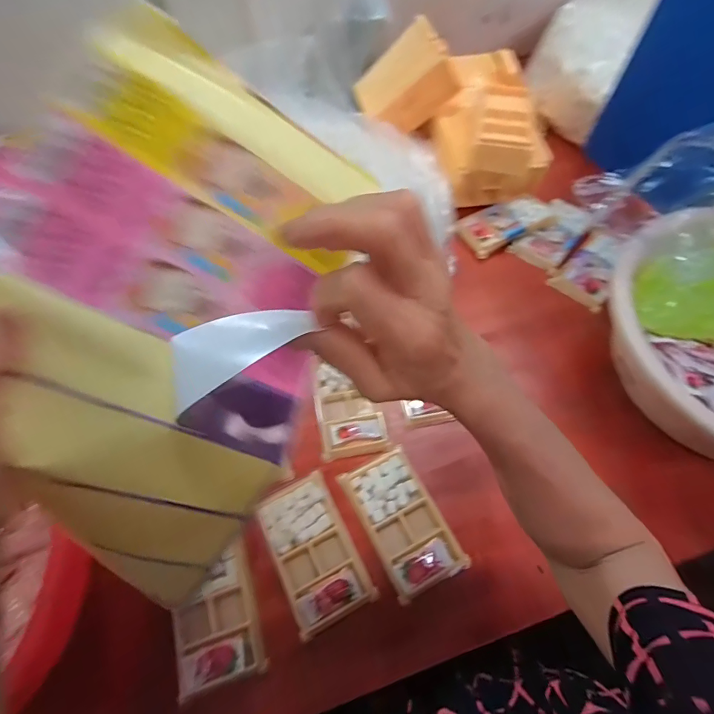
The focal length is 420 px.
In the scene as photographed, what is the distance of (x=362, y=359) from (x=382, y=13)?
725 mm

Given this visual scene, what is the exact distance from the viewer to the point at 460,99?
640 millimetres

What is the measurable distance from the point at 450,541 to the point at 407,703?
0.157 m

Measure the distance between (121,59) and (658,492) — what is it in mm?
594

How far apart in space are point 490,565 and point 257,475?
29.3 centimetres

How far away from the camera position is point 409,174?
0.558 m

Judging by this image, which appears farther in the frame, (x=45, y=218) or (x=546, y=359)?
(x=546, y=359)

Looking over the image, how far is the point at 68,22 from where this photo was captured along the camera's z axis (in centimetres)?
63.9

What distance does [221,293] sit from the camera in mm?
244

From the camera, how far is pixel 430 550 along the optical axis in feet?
1.388

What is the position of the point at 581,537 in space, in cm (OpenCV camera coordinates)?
(15.5, 12.5, 29.3)

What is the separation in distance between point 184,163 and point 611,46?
81.1 cm

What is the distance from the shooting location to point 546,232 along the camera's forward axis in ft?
2.067

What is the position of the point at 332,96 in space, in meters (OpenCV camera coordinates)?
(-0.038, -0.400, 0.652)

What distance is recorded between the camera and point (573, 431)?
53.1 cm

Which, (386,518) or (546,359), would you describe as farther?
(546,359)

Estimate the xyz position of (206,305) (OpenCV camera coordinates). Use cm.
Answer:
(-8.4, -2.9, 23.8)

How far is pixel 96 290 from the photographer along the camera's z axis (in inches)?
8.04

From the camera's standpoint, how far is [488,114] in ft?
1.954

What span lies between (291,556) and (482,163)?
0.537m

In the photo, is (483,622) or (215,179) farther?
(483,622)

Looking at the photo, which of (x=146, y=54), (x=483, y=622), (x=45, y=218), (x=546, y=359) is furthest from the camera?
(x=546, y=359)

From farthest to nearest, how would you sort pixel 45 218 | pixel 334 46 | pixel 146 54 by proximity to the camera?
1. pixel 334 46
2. pixel 146 54
3. pixel 45 218
